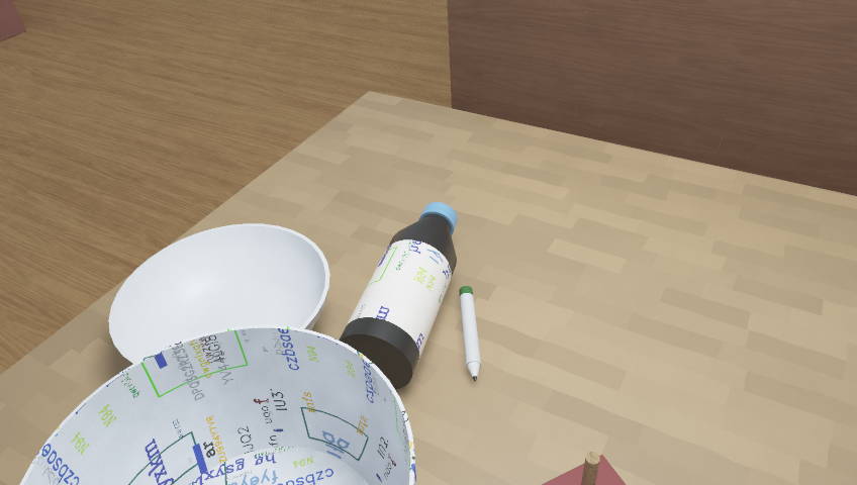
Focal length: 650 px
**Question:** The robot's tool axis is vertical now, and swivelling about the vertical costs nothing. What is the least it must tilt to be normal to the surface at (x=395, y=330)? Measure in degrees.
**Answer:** 32

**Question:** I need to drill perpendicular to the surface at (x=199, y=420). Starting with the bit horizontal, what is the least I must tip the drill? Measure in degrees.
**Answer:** 15

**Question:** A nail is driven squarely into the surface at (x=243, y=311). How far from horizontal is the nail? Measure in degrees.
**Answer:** 90

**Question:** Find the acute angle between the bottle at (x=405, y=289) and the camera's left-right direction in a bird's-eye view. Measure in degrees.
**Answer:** 73

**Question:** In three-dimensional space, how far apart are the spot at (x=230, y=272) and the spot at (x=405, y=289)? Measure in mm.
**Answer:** 166

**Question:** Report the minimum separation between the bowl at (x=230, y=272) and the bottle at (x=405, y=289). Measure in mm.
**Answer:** 21

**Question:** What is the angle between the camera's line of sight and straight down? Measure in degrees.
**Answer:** 50

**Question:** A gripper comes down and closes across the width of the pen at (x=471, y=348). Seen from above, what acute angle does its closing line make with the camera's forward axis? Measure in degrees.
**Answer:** 88

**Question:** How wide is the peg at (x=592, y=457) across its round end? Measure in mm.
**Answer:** 7

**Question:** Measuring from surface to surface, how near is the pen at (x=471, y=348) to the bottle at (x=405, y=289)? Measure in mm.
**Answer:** 10

